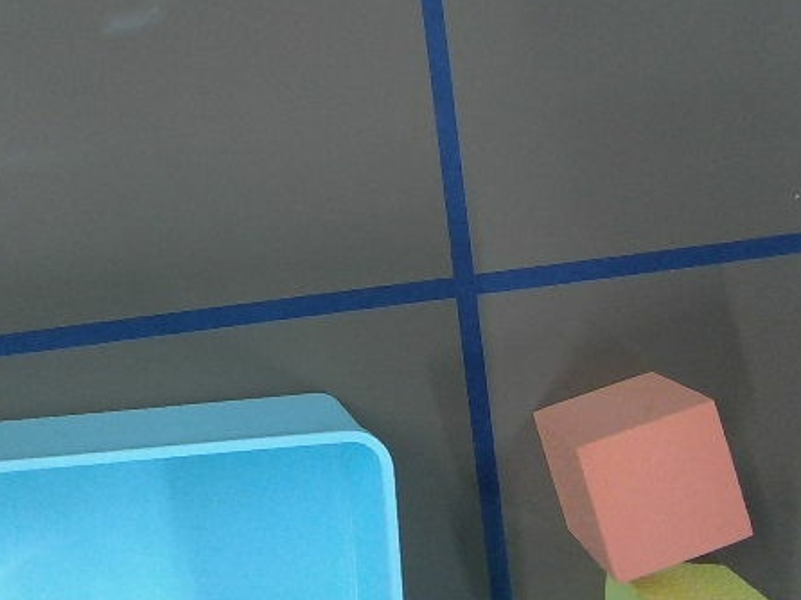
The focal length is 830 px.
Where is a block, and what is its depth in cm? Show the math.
Position in the image: (636, 450)
Opposite edges: (614, 386), (674, 565)
Size in the image = √((674 - 614)² + (565 - 386)²) = 189 px
Actual size ≈ 8.0 cm
Distance = focal length × actual size / size in the image = 830 × 8.0 / 189 = 35.1 cm
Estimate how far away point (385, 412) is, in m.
0.403
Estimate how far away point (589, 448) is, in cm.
35.1
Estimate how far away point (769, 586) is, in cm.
41.4
